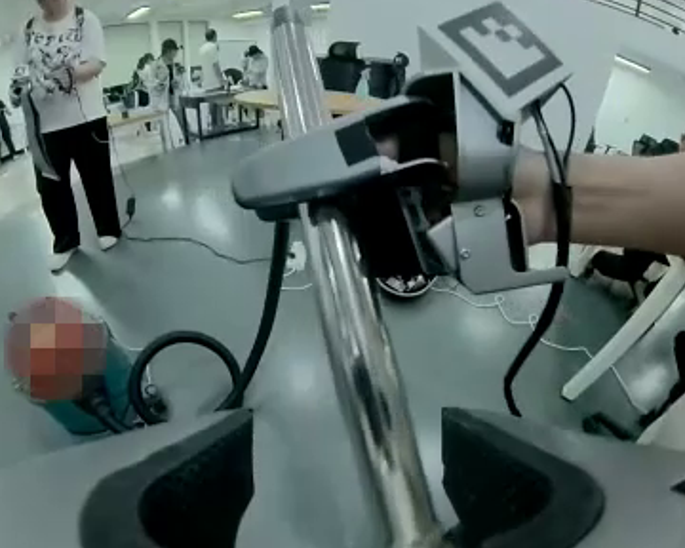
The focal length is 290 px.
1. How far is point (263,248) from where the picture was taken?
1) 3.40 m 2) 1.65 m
2)
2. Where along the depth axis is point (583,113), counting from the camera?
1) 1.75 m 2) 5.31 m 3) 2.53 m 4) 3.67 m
3)
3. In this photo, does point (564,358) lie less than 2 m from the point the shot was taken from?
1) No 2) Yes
2)
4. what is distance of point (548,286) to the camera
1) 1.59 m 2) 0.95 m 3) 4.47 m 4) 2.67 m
1)
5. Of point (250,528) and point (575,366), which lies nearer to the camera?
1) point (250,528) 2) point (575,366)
1)
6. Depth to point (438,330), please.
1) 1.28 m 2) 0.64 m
1)
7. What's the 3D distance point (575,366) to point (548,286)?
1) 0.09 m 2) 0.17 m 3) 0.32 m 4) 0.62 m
4)
